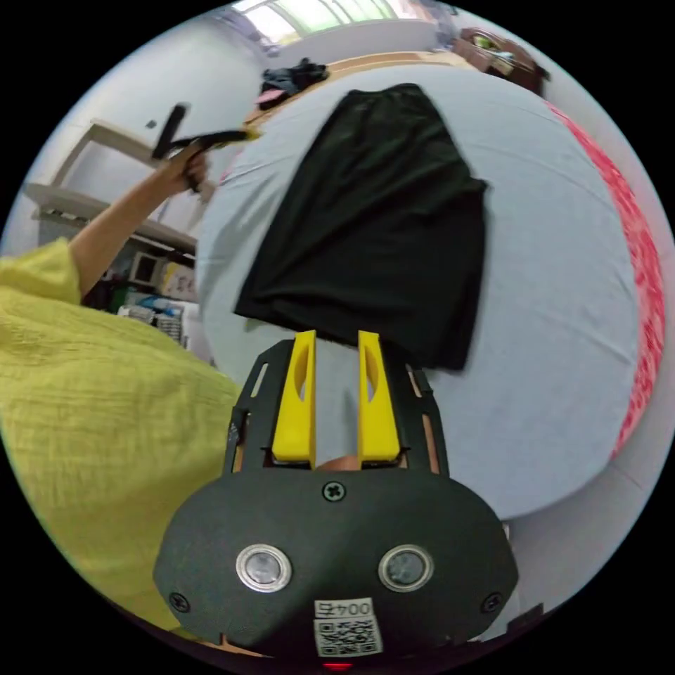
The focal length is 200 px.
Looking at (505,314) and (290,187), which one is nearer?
(505,314)

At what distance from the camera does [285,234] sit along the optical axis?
33.6 centimetres

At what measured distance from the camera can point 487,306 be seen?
0.22 meters

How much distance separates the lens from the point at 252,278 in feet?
1.19

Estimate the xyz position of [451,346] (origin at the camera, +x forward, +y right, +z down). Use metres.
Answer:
(0.235, 0.148, 0.006)

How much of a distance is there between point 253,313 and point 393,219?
30.0 centimetres

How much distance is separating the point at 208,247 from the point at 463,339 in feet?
2.19

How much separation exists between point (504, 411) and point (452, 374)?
0.323ft

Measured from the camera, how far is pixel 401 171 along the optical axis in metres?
0.26

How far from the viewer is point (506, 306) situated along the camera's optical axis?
0.21 metres

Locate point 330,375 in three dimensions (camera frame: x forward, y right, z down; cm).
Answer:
(30.0, -1.4, 5.1)

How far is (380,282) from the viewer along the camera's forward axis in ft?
0.90

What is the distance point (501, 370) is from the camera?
0.21 metres

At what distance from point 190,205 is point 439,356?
3.48m

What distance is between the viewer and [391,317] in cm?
26.5

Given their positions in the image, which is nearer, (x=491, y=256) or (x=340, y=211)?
(x=491, y=256)

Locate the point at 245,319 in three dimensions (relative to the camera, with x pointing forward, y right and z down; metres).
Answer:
(0.379, -0.195, -0.048)

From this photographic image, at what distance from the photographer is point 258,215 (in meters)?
0.39

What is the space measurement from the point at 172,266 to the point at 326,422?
2157 millimetres

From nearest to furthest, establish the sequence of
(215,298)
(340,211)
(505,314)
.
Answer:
(505,314)
(340,211)
(215,298)

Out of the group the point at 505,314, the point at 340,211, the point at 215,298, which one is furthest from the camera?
the point at 215,298

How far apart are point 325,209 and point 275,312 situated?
0.694ft
